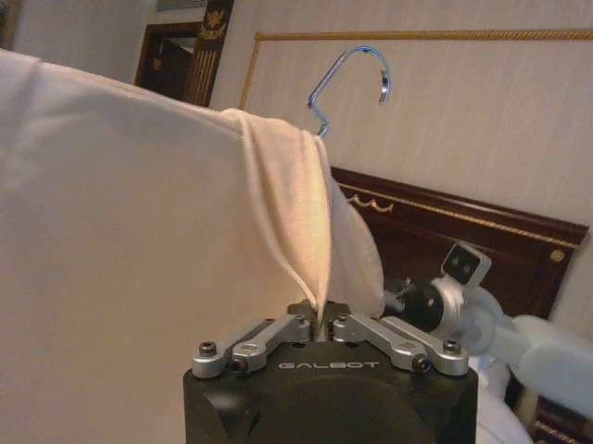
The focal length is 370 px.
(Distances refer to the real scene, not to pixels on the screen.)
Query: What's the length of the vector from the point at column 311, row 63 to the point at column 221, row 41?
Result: about 0.91m
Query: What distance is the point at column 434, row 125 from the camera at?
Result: about 1.81m
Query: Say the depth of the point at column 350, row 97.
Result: about 2.08m
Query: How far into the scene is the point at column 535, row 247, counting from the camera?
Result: about 1.48m
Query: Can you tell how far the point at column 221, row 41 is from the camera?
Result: about 2.74m
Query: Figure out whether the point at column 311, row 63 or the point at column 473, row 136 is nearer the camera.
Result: the point at column 473, row 136
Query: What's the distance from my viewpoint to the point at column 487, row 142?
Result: about 1.68m
